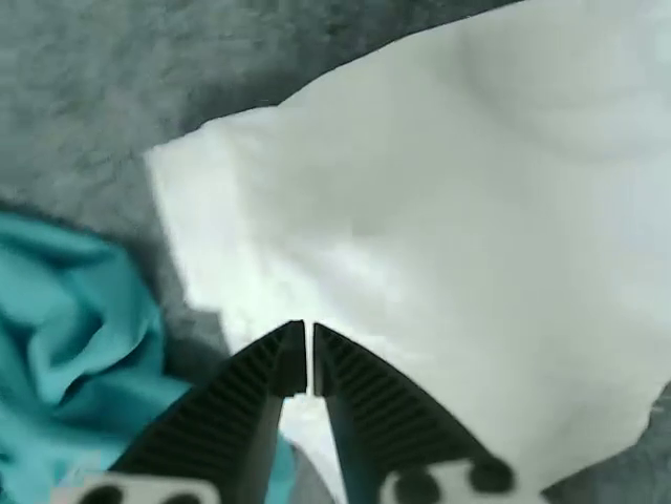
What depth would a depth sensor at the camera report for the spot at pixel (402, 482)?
Approximately 7.3 cm.

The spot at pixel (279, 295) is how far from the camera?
19.4 cm, roughly.

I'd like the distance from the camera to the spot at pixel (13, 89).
It's about 17.8 cm away.

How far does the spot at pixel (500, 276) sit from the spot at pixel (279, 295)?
Close to 9.0 cm.

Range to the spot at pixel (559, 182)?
Roughly 18.1 cm.

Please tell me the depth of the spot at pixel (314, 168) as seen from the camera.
Approximately 18.2 cm.

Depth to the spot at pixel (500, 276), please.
Somewhere near 19.0 cm.

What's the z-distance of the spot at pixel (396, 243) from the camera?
Close to 18.8 cm.

